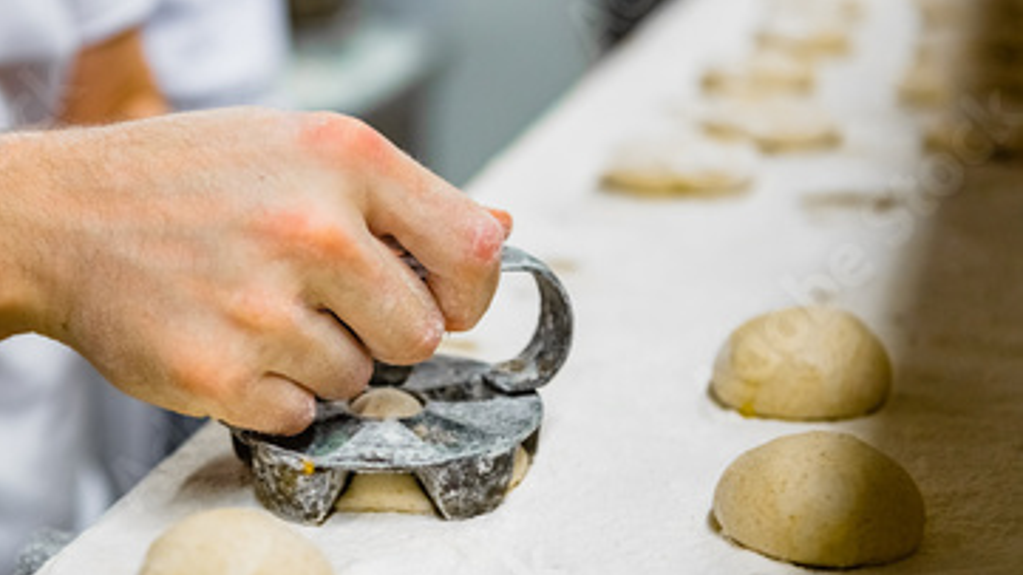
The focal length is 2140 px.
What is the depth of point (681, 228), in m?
0.814
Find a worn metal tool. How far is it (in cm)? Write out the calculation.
Pixel: (429, 437)
Opposite edges: (262, 502), (568, 352)
Apparent span = sqrt((568 - 262)**2 + (502 - 352)**2) = 341 px
Actual span ~ 9.2 cm
Distance from the camera = focal length * actual span / apparent span = 2140 * 9.2 / 341 = 57.7 cm
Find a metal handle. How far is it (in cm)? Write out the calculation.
Pixel: (545, 329)
Opposite edges: (531, 389), (542, 262)
Apparent span = sqrt((542 - 531)**2 + (389 - 262)**2) = 127 px
Actual span ~ 3.7 cm
Distance from the camera = focal length * actual span / apparent span = 2140 * 3.7 / 127 = 62.3 cm
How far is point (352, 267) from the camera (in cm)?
55.8
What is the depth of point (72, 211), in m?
0.562
